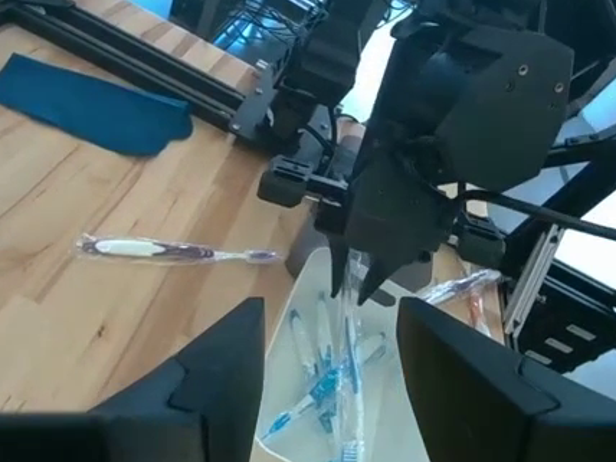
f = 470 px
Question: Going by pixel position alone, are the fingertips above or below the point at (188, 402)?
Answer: above

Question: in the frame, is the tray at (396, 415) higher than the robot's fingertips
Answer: no

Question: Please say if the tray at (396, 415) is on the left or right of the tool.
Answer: right

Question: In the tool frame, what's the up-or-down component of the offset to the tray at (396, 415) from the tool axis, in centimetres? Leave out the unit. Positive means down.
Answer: 25.5

